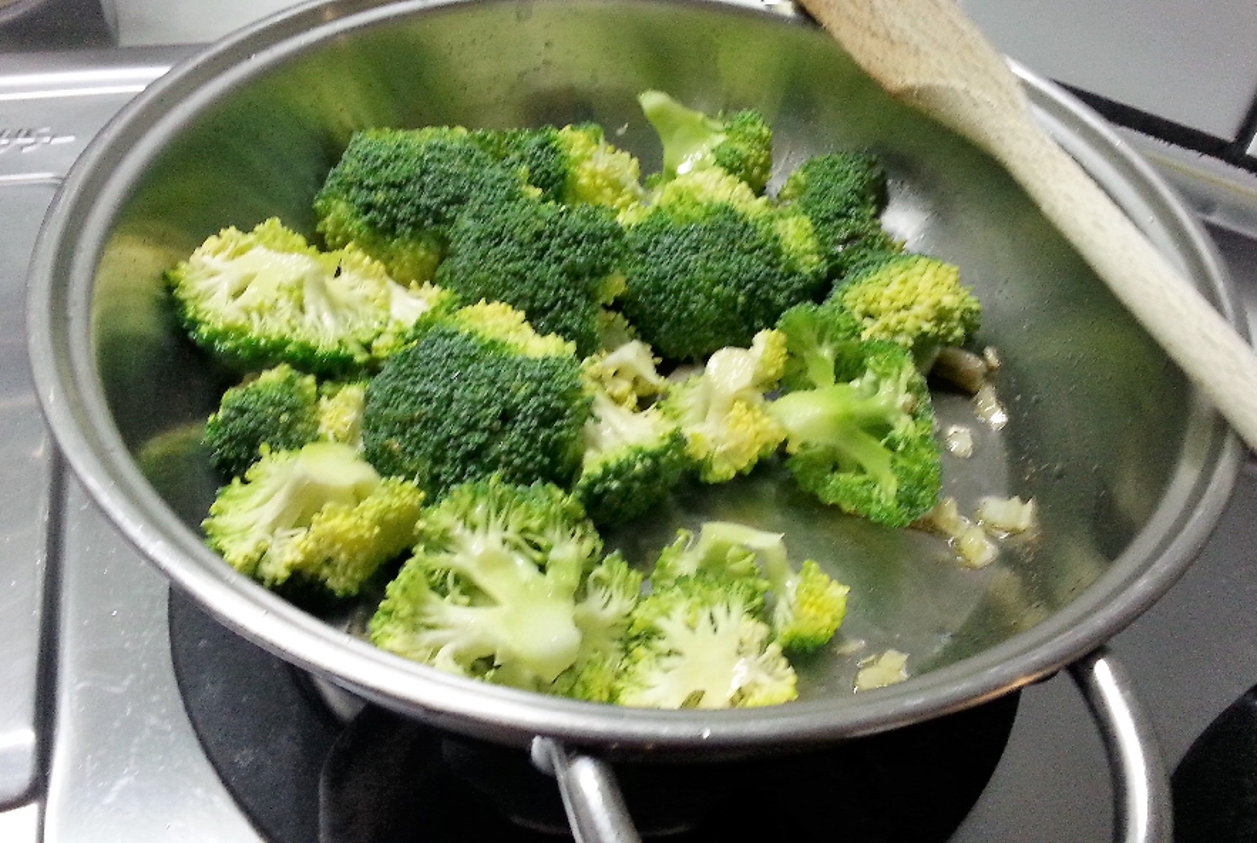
Regardless of distance from the camera, is the green broccoli floret at (292, 301) or the chopped onion piece at (961, 534) bigger?
The green broccoli floret, at its longest.
Can you tell how far the green broccoli floret at (292, 301) is from the camera?
It's about 32.5 cm away.
